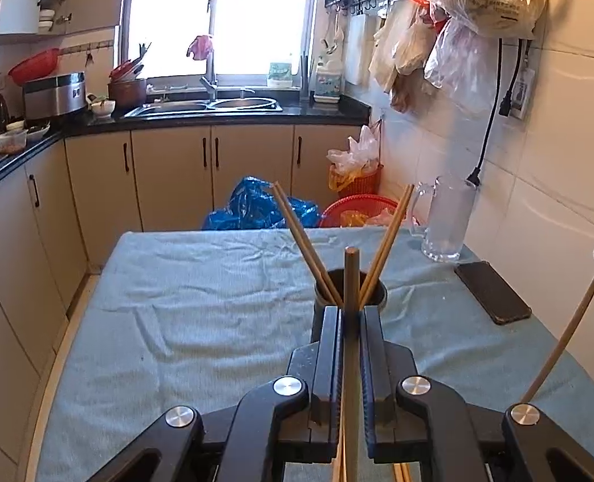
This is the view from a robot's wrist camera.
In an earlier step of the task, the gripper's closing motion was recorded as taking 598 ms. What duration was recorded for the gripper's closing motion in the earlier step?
The recorded duration was 598 ms.

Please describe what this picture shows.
A robotic gripper holds a wooden stick in front of a dark cup of similar sticks on a cloth-covered table in a kitchen, with a sink beneath a window in the background.

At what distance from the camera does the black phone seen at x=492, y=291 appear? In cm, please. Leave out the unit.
53.4

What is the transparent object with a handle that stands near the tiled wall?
A clear pitcher or mug

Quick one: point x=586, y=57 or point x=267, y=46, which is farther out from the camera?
point x=267, y=46

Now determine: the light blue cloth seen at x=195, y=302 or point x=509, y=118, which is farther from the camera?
point x=509, y=118

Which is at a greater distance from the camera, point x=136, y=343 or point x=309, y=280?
point x=309, y=280

